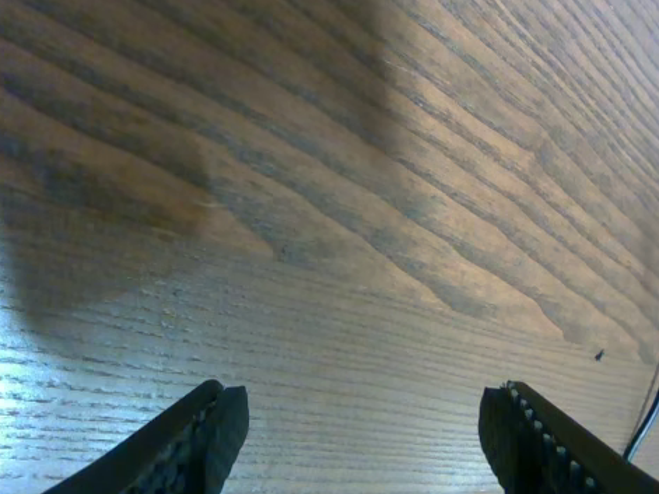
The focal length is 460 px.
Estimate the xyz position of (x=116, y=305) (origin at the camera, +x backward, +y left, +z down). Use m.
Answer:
(-0.124, 0.055, 0.015)

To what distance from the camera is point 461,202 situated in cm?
16.8

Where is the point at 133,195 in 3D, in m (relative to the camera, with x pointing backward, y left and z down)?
(-0.119, 0.049, -0.013)

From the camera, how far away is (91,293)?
0.394ft

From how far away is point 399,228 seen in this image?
0.16 meters

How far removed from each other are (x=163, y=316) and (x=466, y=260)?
11.2cm

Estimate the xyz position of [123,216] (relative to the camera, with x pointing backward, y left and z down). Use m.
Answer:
(-0.119, 0.052, -0.008)

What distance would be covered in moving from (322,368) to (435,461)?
8.3 cm

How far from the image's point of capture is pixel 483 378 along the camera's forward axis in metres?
0.20

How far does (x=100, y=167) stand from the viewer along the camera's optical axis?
114mm

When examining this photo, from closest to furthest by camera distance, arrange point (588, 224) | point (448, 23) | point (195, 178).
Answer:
point (195, 178), point (448, 23), point (588, 224)

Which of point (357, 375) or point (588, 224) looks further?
point (588, 224)

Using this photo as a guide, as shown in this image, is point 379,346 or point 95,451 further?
point 379,346

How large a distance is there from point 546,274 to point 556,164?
0.166ft

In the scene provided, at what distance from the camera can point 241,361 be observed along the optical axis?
14.4 centimetres

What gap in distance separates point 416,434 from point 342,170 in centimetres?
11.7

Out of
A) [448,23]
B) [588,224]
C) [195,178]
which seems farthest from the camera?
[588,224]

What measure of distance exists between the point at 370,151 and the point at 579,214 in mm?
119

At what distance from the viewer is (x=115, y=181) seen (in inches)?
4.58

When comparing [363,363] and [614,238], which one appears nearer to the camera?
[363,363]

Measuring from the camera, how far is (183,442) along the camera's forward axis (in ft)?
0.26

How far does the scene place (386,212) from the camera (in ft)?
0.51

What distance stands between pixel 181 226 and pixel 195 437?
60 mm
